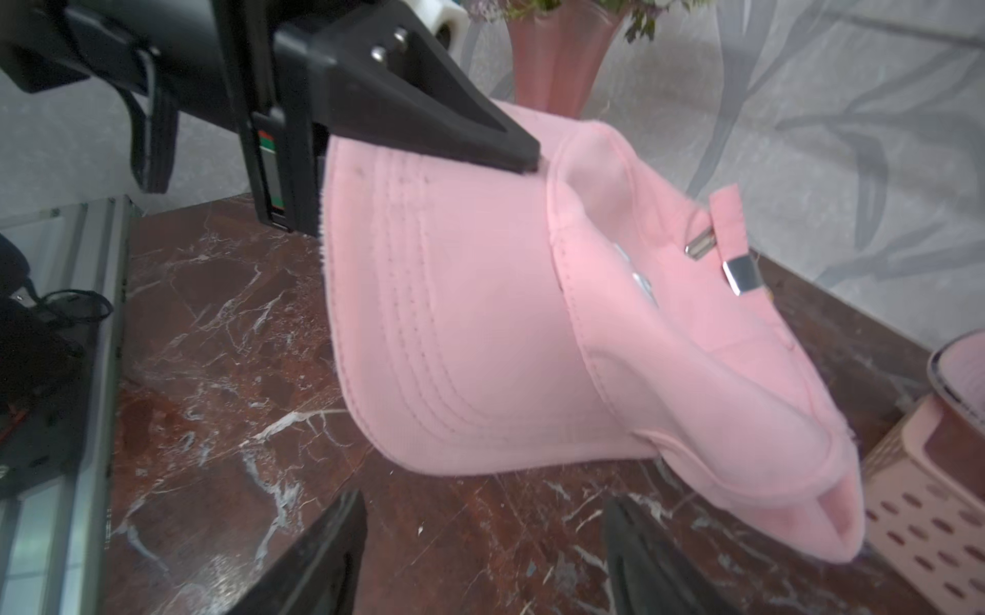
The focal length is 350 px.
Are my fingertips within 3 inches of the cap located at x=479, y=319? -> Yes
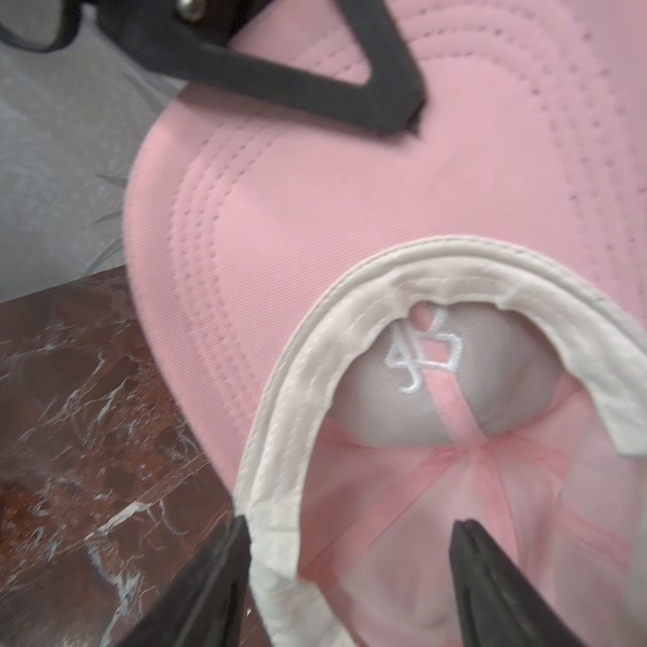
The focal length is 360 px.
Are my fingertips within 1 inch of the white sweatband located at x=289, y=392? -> No
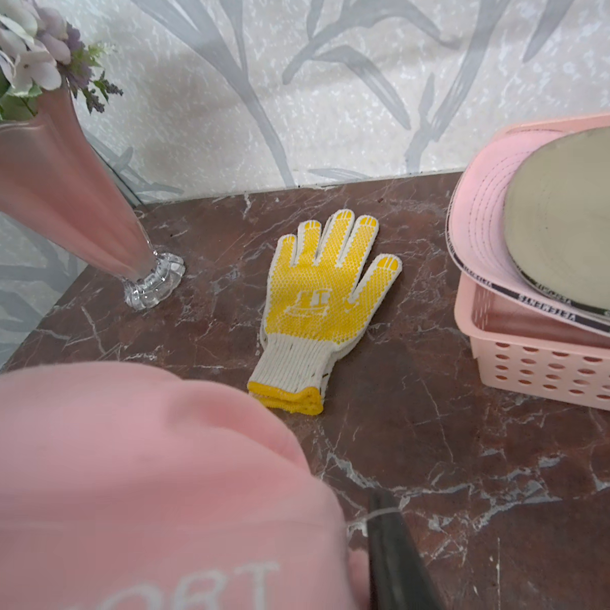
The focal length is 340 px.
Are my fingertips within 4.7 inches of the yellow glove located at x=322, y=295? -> No
